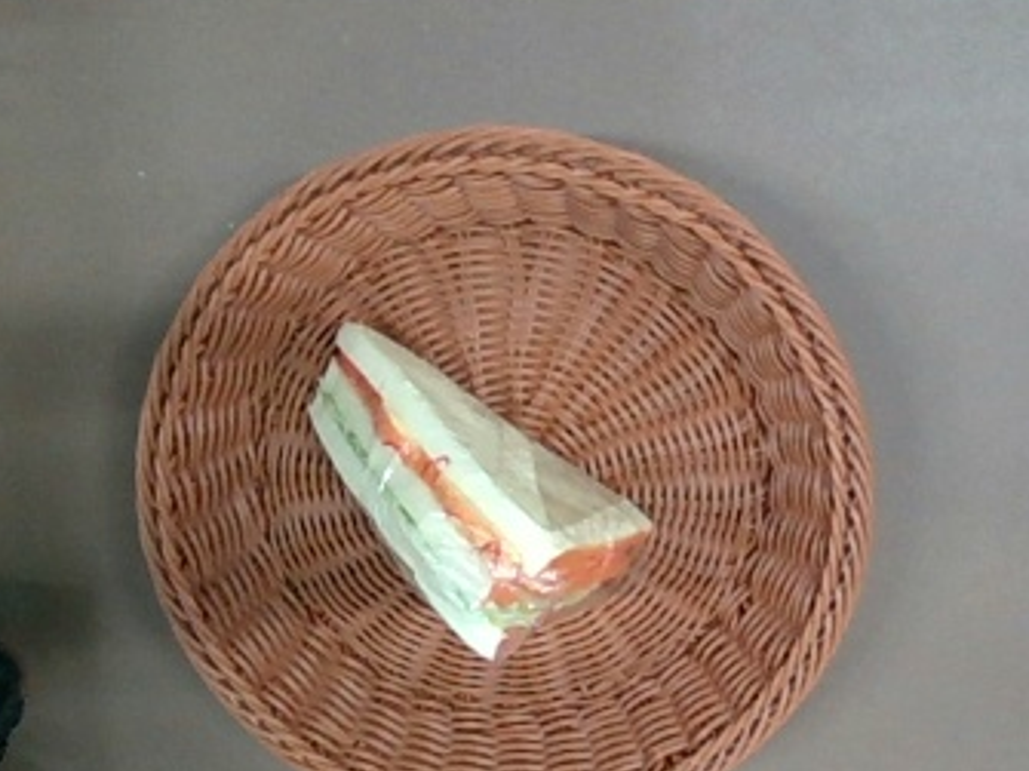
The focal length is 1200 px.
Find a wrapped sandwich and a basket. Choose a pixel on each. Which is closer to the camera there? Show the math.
Wrapped sandwich: at (471, 489), depth: about 42.3 cm
Basket: at (287, 597), depth: about 52.3 cm
Comparison: 42.3 < 52.3
Closer: wrapped sandwich
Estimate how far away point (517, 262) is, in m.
0.486
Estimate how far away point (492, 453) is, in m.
0.447
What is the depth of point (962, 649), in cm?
54.1
